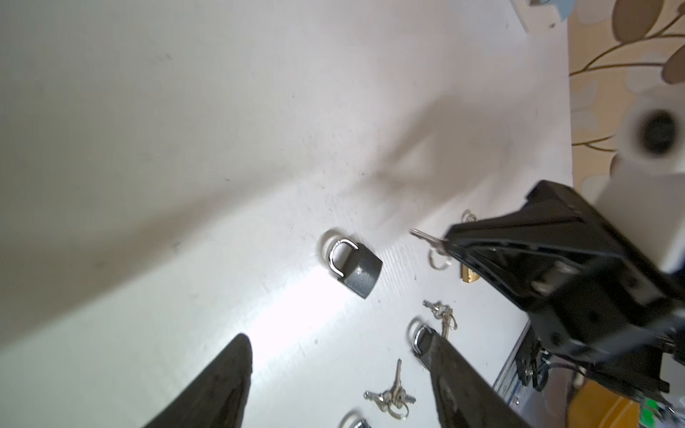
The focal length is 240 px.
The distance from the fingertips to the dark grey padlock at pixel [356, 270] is 0.083 m.
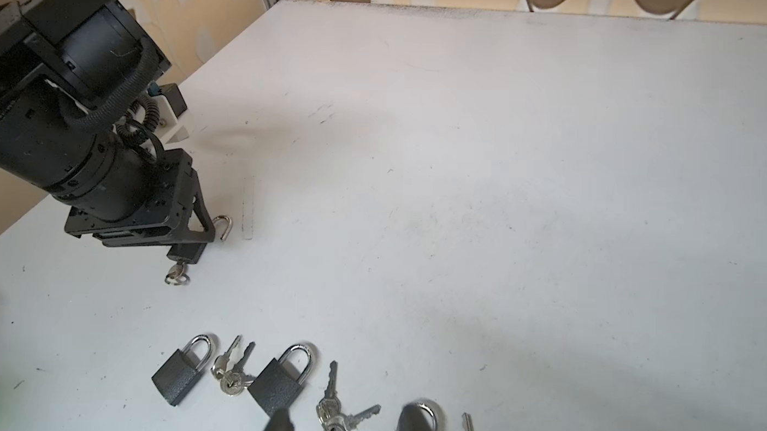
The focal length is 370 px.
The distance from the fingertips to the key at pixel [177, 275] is 0.318 m.
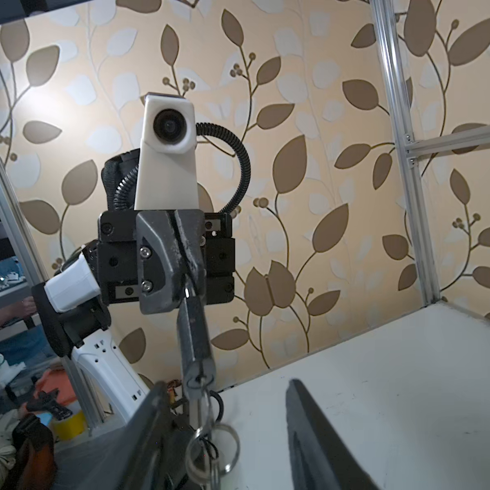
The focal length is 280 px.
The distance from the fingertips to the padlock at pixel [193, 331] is 0.024 m.
